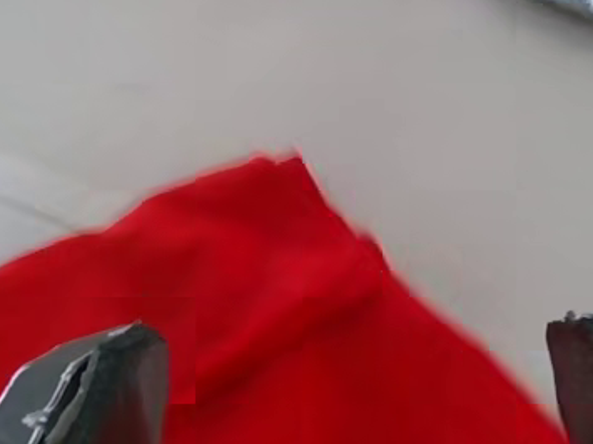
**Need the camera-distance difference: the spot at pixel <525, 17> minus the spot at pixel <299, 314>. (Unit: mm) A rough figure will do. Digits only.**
115

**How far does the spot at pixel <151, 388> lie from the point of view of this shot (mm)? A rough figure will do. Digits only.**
88

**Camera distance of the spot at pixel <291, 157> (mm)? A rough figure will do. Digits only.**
210

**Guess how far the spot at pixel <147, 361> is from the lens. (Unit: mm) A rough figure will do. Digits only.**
87

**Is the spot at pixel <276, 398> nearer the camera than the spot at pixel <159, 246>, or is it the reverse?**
spot at pixel <276, 398>

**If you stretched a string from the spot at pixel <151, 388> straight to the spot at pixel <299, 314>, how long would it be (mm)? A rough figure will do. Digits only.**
85

